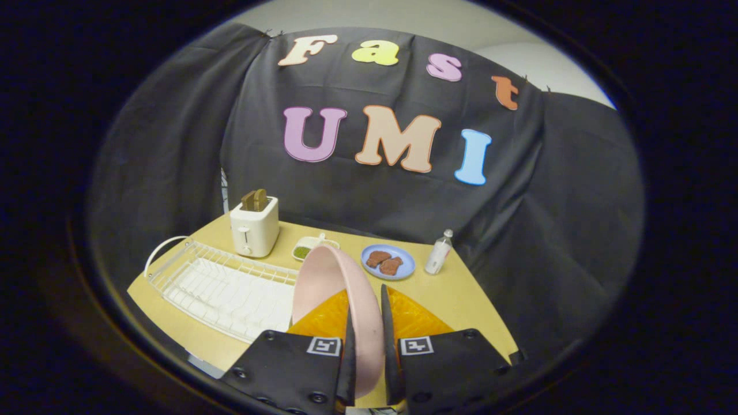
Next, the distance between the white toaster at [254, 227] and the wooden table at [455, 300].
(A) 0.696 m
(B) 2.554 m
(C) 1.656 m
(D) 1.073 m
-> A
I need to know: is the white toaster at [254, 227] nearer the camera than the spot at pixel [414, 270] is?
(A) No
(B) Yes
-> B
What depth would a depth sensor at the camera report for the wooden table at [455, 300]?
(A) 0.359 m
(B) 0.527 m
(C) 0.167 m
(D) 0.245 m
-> B
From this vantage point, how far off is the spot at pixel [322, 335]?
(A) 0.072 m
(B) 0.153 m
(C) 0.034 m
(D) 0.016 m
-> A
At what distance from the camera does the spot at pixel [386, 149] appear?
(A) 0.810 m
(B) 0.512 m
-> A
